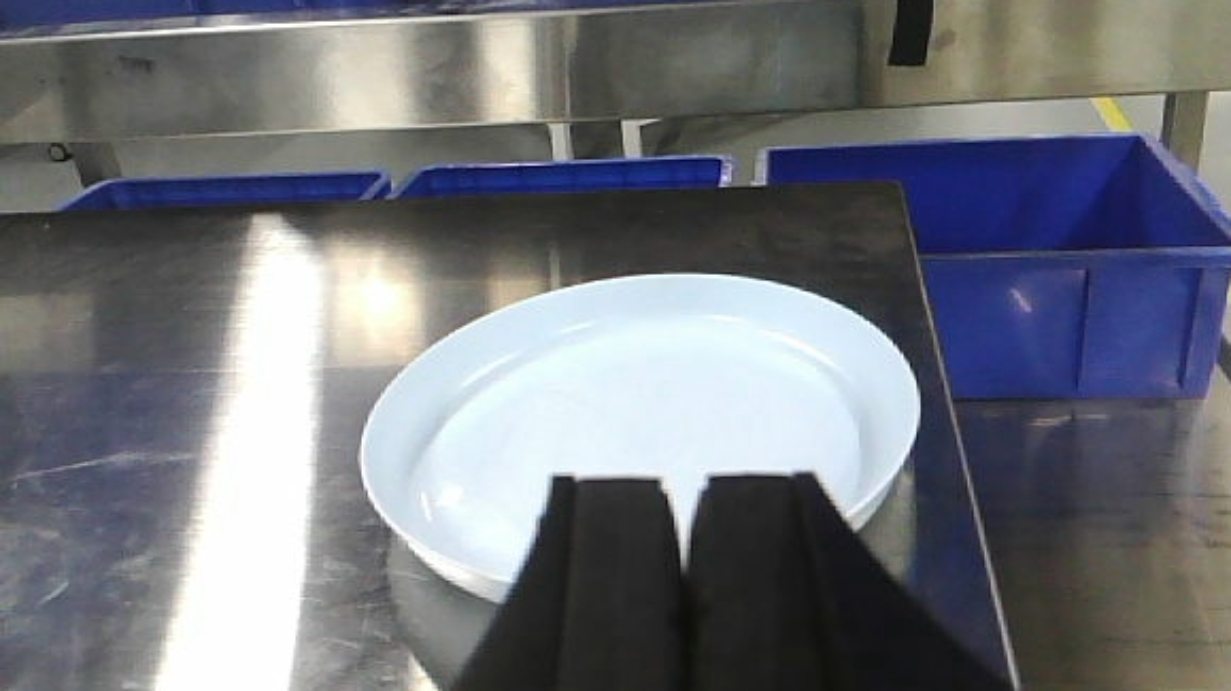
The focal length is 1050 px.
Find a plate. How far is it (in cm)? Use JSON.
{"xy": [677, 379], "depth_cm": 39.8}
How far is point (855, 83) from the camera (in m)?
0.540
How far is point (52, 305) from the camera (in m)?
0.509
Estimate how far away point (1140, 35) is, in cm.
51.5
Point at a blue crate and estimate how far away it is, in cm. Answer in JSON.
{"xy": [1078, 254], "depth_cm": 103.7}
